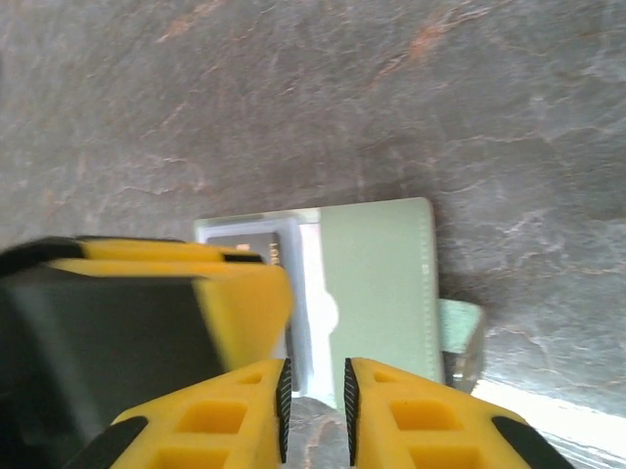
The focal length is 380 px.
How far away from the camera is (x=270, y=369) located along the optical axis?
0.082 m

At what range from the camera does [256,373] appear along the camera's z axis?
0.265 ft

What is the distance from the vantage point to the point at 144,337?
0.085 metres

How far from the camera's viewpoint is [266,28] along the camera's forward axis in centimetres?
20.3

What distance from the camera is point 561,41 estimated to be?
0.133 metres

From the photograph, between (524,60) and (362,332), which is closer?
(524,60)

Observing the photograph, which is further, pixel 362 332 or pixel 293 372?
pixel 293 372

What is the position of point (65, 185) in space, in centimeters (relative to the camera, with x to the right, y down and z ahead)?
(-23.3, -4.3, 35.1)

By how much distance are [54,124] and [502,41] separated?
14.83 inches

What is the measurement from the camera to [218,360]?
9.3 cm

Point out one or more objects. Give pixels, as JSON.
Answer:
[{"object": "dark card", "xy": [245, 245]}]

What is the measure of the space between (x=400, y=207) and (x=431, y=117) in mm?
40

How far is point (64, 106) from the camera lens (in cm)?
33.6

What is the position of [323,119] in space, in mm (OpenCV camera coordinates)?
(3, -56, 190)

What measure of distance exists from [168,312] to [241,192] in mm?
147

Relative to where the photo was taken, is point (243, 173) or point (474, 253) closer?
point (474, 253)

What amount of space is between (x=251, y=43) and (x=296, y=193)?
0.088 meters

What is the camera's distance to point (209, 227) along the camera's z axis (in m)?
0.232
